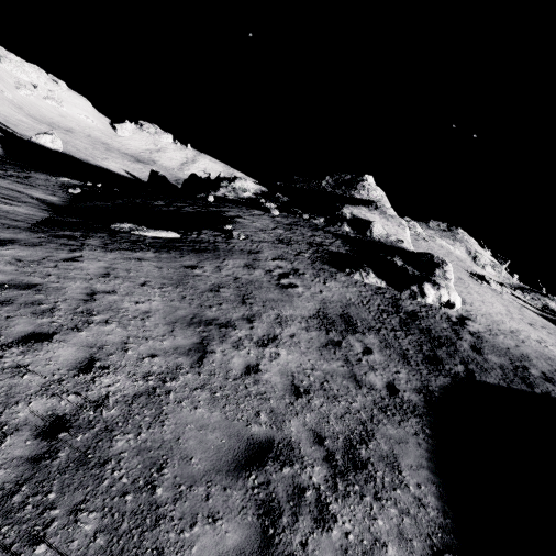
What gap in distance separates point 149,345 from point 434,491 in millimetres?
5633

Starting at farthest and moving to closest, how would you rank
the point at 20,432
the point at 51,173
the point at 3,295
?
the point at 51,173, the point at 3,295, the point at 20,432

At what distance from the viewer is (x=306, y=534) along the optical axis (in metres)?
4.51

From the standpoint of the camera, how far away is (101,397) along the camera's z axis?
527cm

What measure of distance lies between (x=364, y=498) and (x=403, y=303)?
13.8 metres

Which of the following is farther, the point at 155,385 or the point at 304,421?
the point at 304,421

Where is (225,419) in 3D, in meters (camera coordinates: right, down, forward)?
(-0.88, 2.30, 5.88)

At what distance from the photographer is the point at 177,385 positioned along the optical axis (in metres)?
6.20

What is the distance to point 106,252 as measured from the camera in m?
10.8

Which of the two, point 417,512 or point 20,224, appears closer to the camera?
point 417,512

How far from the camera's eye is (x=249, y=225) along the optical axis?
22.9 m

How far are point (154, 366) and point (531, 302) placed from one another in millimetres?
51913

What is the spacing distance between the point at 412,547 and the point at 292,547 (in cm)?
181

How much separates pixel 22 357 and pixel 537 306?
177 ft

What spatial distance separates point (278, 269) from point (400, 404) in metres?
8.50

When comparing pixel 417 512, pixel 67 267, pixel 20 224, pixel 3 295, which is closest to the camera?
pixel 417 512

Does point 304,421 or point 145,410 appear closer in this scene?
point 145,410

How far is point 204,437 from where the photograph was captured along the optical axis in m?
5.30

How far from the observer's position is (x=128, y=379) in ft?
19.1

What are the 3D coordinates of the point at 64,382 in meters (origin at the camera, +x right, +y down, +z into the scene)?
(-3.24, 1.58, 5.19)

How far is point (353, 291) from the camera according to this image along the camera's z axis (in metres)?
17.3

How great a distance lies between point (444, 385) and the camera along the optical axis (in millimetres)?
11171

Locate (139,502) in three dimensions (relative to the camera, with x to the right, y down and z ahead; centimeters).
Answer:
(-158, 252, 402)
